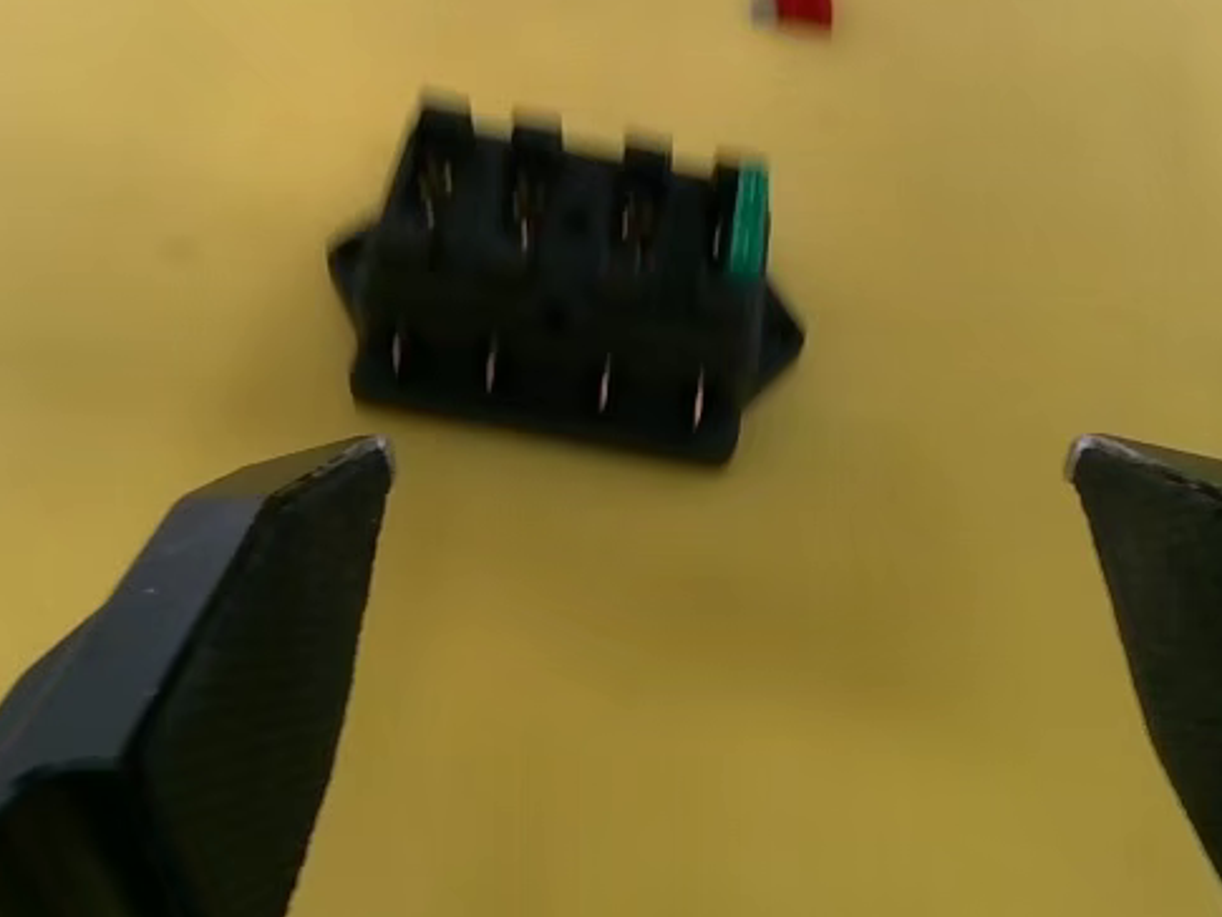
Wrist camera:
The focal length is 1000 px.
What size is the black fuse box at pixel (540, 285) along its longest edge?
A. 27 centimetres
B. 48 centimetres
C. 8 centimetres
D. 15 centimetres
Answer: C
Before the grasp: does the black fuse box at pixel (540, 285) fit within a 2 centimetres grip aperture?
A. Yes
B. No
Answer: B
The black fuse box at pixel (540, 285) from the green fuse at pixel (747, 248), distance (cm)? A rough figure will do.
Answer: 3 centimetres
